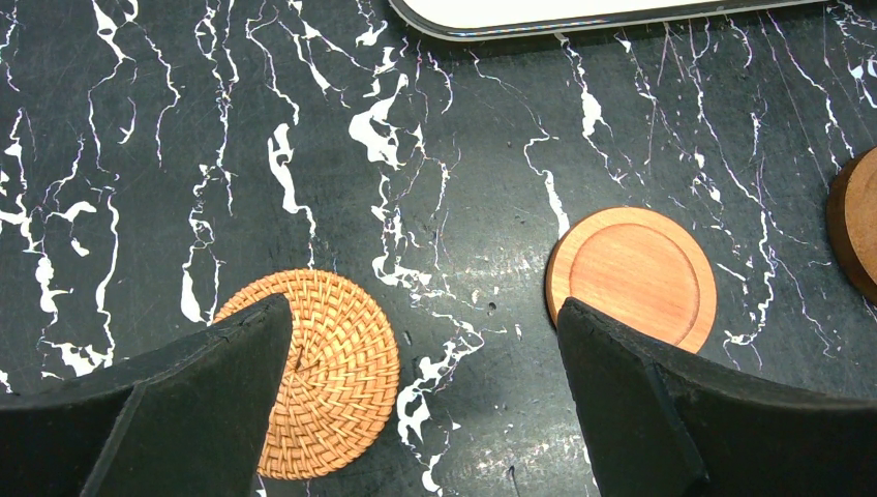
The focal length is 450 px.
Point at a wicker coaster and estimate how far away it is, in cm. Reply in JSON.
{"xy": [336, 396], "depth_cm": 21.3}
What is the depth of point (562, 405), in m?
0.22
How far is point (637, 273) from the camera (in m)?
0.23
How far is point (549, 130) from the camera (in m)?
0.26
